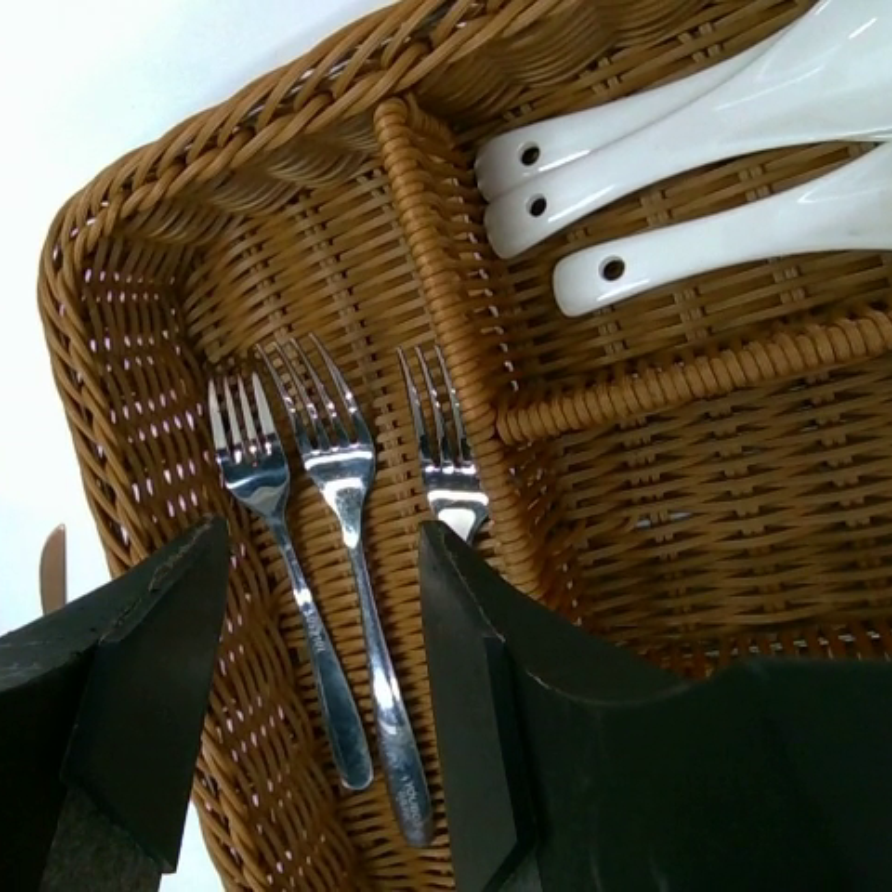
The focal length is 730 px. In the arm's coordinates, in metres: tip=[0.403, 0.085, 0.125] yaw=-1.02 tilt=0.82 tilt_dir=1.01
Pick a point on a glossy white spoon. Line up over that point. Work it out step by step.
Glossy white spoon: pixel (842, 75)
Going straight down, the gripper lands at: (458, 458)
Error right in the picture ~ 0.094 m
Error up in the picture ~ 0.100 m
Picture right, in the arm's axes = (cos(yaw), sin(yaw)) = (cos(-1.02), sin(-1.02)) = (0.523, -0.852)
Picture up, in the arm's axes = (-sin(yaw), cos(yaw)) = (0.852, 0.523)
Move = error right * picture right + error up * picture up = 0.094 * (0.523, -0.852) + 0.100 * (0.852, 0.523) = (0.134, -0.028) m
Target = tip + move = (0.403, 0.085) + (0.134, -0.028) = (0.537, 0.057) m
Length of the move = sqrt(0.134**2 + (-0.028)**2) = 0.137 m
Lined up already (within 0.02 m)? 0.137 >= 0.02, so no
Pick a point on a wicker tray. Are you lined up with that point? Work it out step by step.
Wicker tray: pixel (701, 446)
Going straight down, the gripper lands at: (458, 458)
Error right in the picture ~ 0.070 m
Error up in the picture ~ 0.007 m
Picture right, in the arm's axes = (cos(yaw), sin(yaw)) = (cos(-1.02), sin(-1.02)) = (0.523, -0.852)
Picture up, in the arm's axes = (-sin(yaw), cos(yaw)) = (0.852, 0.523)
Move = error right * picture right + error up * picture up = 0.070 * (0.523, -0.852) + 0.007 * (0.852, 0.523) = (0.043, -0.056) m
Target = tip + move = (0.403, 0.085) + (0.043, -0.056) = (0.446, 0.029) m
Length of the move = sqrt(0.043**2 + (-0.056)**2) = 0.071 m
Lined up (within 0.02 m)? 0.071 >= 0.02, so no
